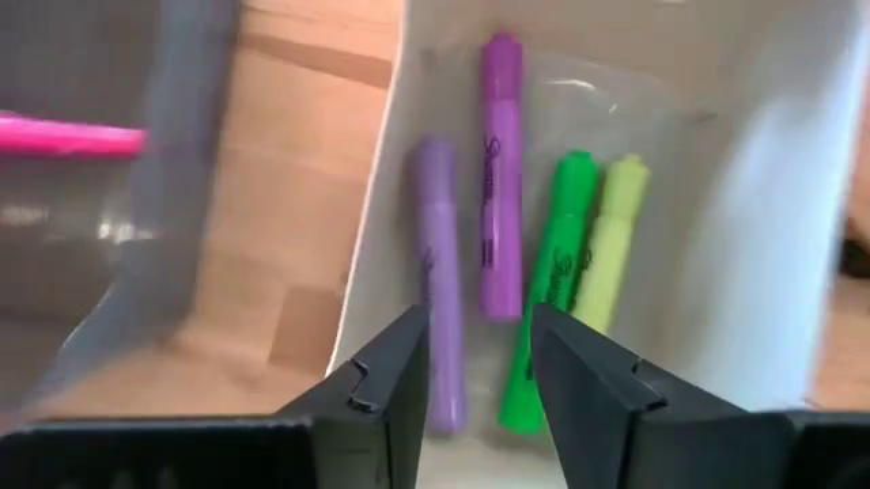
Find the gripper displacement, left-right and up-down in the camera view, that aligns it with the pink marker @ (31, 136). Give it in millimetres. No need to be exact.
Left 182 millimetres, up 34 millimetres
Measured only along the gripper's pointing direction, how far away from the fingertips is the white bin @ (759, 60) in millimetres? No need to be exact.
~77 millimetres
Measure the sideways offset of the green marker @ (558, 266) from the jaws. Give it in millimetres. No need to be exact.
Right 37 millimetres
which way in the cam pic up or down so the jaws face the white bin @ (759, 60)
Up
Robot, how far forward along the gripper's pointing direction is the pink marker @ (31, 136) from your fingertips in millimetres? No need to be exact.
~90 millimetres
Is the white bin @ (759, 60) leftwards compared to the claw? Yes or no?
No
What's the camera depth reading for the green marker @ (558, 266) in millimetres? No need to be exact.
~185 millimetres
